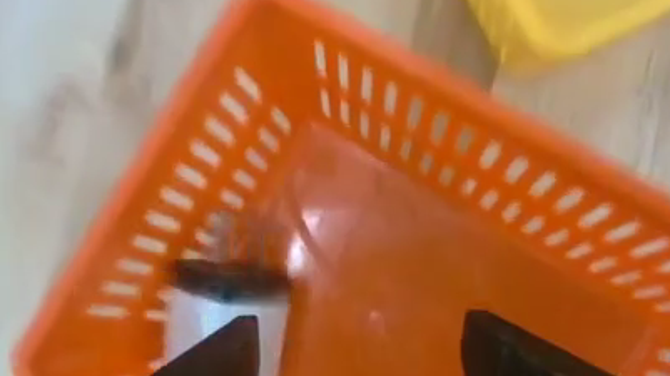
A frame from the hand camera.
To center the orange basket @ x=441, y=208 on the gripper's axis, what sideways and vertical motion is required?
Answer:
29 mm to the right, 8 mm up
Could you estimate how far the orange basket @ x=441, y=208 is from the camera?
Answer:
170 mm
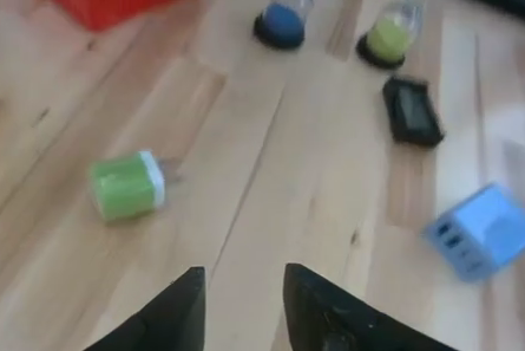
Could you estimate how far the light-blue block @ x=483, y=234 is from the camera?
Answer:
234 mm
